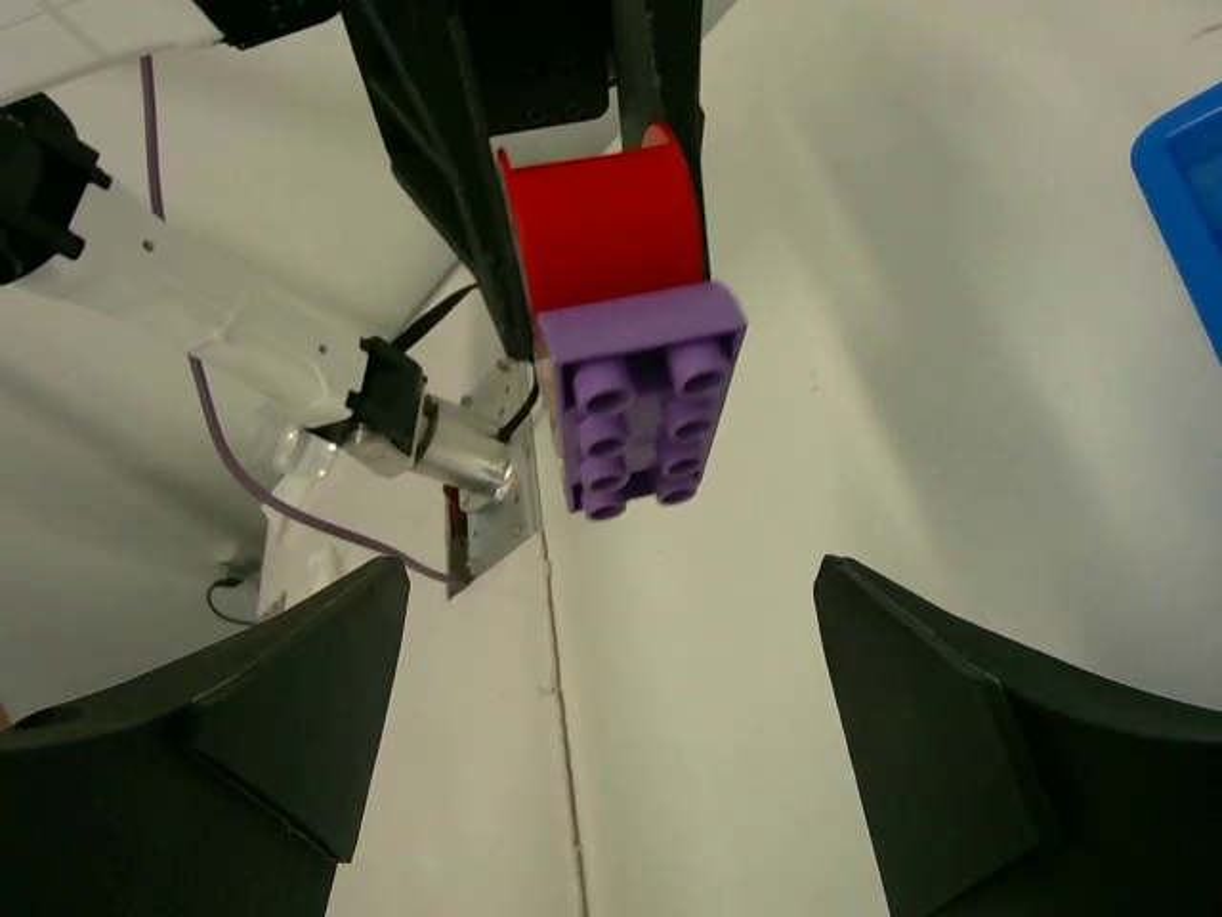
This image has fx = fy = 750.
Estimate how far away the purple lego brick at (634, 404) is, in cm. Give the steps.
True span ≈ 3.0 cm
Endpoints: (555, 418), (729, 388)
Apparent span = √((729 - 555)² + (418 - 388)²) = 177 px
Depth = focal length · true span / apparent span = 750 · 3.0 / 177 = 12.7 cm
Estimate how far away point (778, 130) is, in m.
0.525
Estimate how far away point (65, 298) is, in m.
0.399
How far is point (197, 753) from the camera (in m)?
0.075
